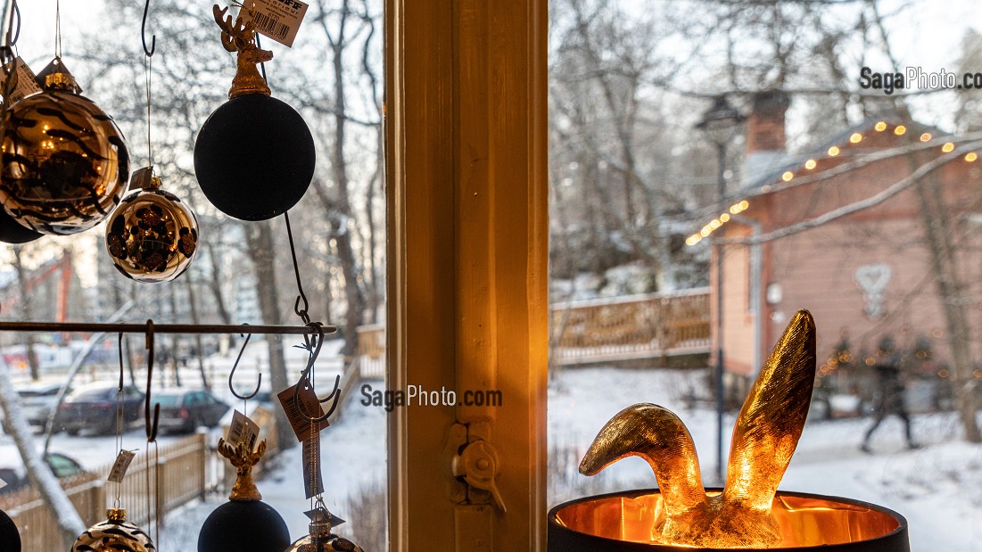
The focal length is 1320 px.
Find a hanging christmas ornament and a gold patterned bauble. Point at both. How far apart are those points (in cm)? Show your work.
Hanging christmas ornament: at (252, 138), depth ~ 82.3 cm
Gold patterned bauble: at (59, 157), depth ~ 74.5 cm
Gap across the image ~ 10.2 cm
Depth gap = 82.3 - 74.5 = 7.8 cm
Total distance = sqrt(gap across the image**2 + depth gap**2) = sqrt(10.2**2 + 7.8**2) = 12.8 cm
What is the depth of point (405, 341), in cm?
113.8
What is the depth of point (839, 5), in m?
1.13
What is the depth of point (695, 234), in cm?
117.0
